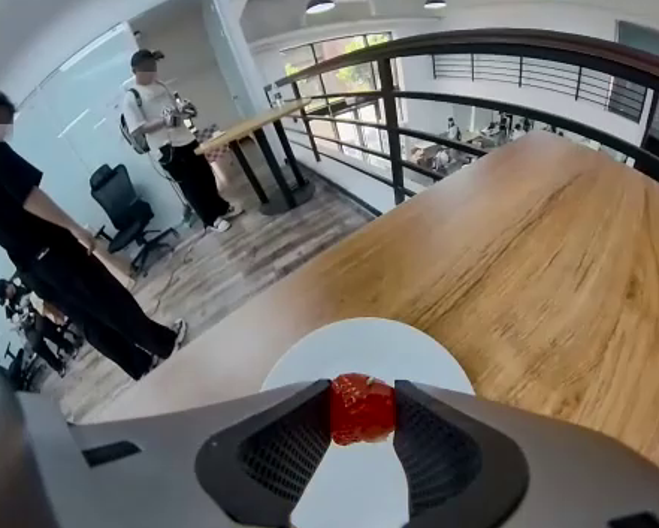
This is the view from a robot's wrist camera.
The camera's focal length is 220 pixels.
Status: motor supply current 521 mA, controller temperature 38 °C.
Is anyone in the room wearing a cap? Yes, one person is.
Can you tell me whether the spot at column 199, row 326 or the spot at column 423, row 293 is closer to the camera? The spot at column 423, row 293 is nearer.
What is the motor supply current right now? The motor supply current is 521 mA.
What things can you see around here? I can see a gripper holding a small red object, a white plate, wooden tables, a black railing, an office chair, windows, ceiling lights and several people.
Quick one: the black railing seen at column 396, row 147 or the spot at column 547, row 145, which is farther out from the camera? The black railing seen at column 396, row 147 is further away.
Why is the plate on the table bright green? The plate isn't green; it is white.
